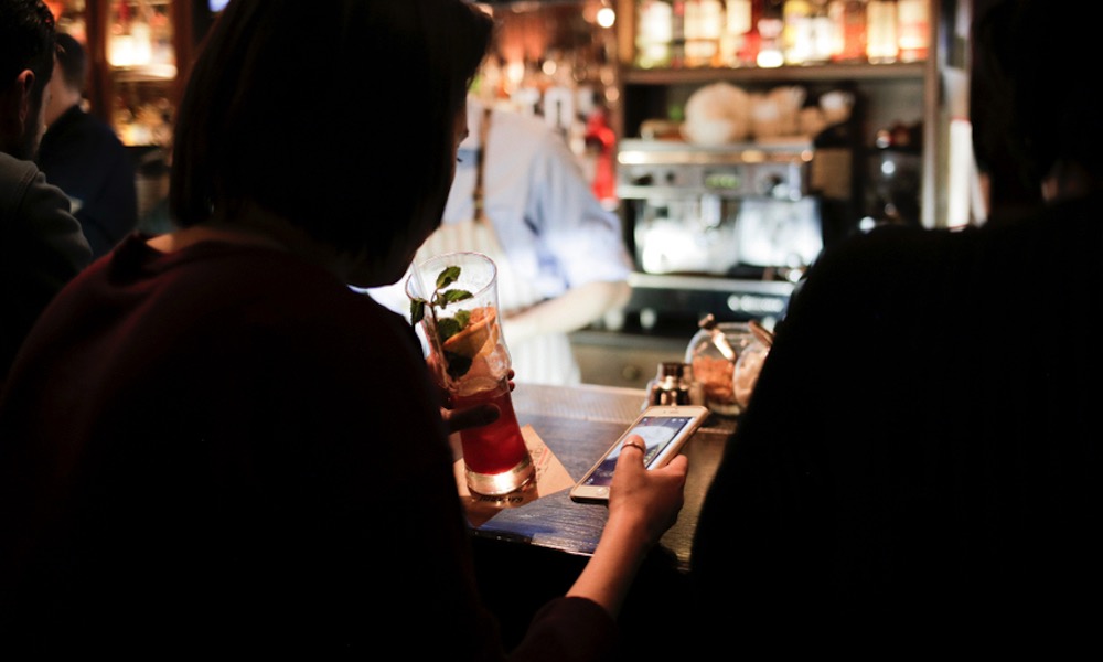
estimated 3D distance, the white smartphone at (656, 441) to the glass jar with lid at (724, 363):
9.2 in
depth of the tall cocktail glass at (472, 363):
41.3 in
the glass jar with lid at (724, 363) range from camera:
50.8 in
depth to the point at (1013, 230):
31.7 in
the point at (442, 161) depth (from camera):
32.9 in
